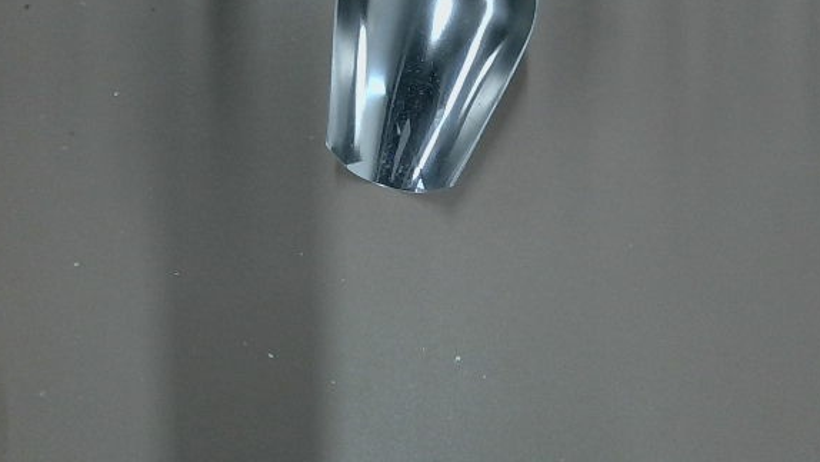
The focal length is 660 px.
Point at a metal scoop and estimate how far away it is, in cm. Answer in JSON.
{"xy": [425, 47], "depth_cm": 33.4}
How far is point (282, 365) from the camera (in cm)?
36.5
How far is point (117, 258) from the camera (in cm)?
36.4
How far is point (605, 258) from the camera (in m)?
0.363
